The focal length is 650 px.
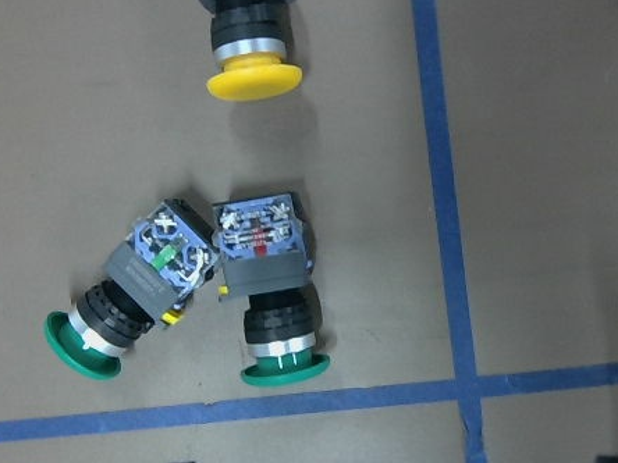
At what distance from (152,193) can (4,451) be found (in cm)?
14.3

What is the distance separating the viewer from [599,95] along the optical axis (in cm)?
27.3

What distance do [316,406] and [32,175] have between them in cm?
16.6

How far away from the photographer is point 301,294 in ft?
0.899

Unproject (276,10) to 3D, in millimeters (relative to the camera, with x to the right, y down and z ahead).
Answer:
(-13, -87, 257)

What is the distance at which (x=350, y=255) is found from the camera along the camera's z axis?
0.949 feet

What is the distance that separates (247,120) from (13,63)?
0.352 feet

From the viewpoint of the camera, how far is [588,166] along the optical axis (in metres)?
0.276

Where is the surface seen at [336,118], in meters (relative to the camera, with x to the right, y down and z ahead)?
(0.012, -0.050, 0.285)

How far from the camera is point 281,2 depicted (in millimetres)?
275

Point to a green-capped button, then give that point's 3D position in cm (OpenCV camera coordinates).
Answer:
[127, 291], at (-7.4, 2.5, 26.7)

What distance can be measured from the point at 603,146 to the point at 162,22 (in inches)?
7.87

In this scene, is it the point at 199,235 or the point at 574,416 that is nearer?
the point at 199,235

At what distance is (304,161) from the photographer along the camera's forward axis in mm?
287

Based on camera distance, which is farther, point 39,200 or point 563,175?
point 39,200

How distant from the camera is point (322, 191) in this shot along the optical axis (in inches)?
11.33

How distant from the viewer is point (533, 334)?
0.935ft
